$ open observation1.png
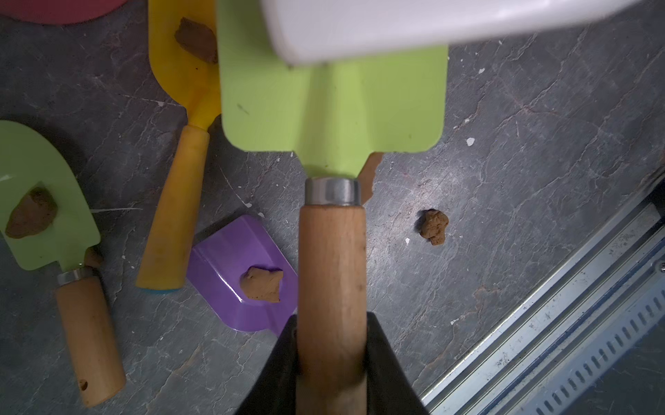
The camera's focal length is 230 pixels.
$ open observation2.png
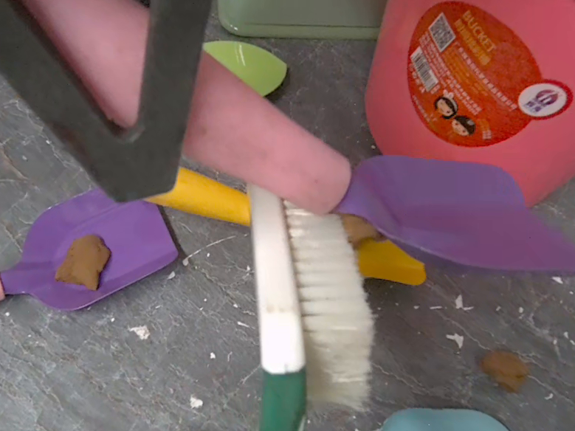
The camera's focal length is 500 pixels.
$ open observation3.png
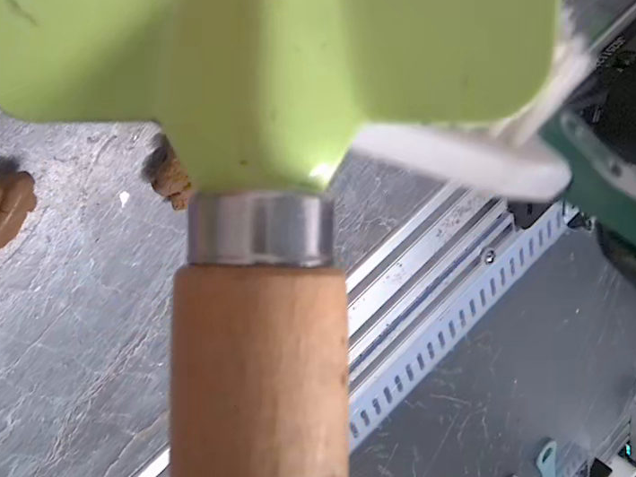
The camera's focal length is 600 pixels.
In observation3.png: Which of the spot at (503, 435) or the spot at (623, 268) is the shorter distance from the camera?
The spot at (623, 268)

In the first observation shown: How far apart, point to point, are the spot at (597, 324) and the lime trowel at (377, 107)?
13.5 inches

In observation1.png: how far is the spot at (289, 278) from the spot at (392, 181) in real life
4.5 inches

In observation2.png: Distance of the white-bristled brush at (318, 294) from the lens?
4.7 inches

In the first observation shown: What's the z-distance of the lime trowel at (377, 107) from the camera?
2.7 inches

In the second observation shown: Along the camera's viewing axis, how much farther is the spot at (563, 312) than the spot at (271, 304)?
8.8 inches

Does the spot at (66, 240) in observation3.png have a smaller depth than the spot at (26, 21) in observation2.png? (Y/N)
N

